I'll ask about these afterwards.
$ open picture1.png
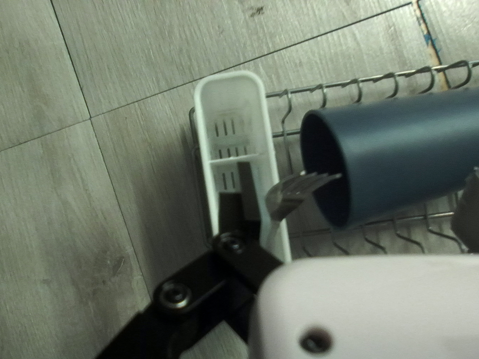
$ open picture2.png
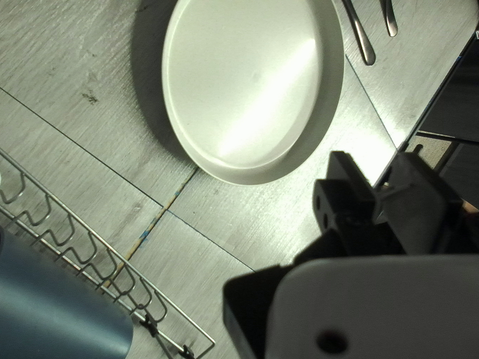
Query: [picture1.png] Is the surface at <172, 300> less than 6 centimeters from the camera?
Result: No.
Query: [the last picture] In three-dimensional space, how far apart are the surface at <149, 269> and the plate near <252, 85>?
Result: approx 24.1 centimeters
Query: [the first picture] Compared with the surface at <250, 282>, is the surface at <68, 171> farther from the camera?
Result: Yes.
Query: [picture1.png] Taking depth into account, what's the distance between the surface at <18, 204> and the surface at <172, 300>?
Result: roughly 32.1 centimeters
